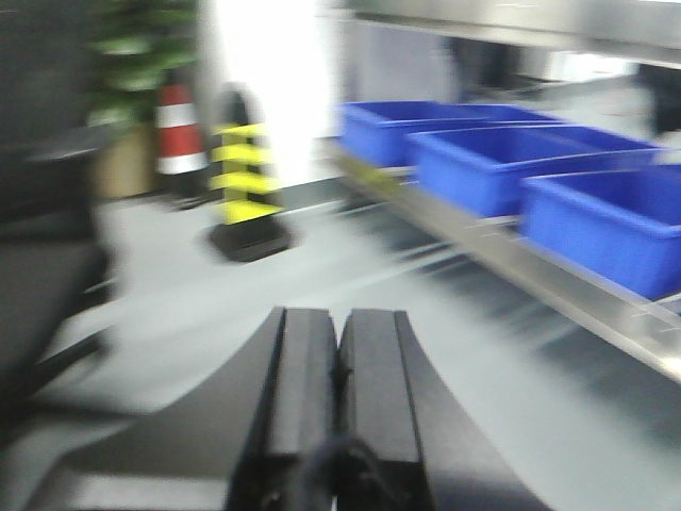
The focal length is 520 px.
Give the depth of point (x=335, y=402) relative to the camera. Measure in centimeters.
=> 9.7 centimeters.
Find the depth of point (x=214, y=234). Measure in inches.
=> Close to 84.1 inches.
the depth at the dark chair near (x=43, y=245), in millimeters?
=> About 1142 millimeters.
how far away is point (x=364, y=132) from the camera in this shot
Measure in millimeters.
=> About 1843 millimeters from the camera.
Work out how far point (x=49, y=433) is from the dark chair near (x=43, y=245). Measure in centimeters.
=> It's about 44.7 centimeters.
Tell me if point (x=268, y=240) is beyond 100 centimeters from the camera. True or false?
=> true
